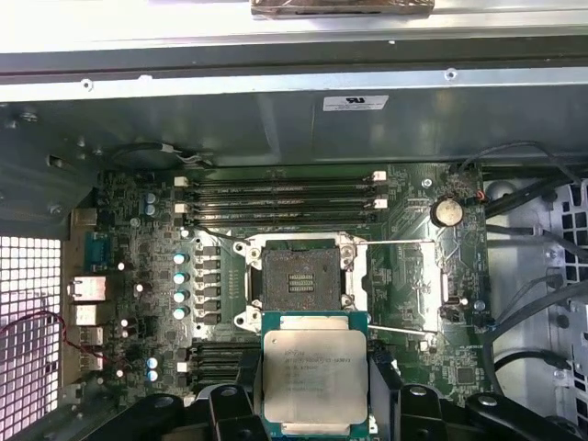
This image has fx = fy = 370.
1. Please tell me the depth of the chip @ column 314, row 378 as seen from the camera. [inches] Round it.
Its depth is about 6 inches.
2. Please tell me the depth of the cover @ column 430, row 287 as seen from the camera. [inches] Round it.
Its depth is about 11 inches.
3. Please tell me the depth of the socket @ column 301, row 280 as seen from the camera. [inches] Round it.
Its depth is about 11 inches.
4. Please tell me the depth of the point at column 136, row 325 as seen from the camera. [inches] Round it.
Its depth is about 11 inches.
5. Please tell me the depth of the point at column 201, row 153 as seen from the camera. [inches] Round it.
Its depth is about 10 inches.
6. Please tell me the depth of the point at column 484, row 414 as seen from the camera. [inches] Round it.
Its depth is about 4 inches.
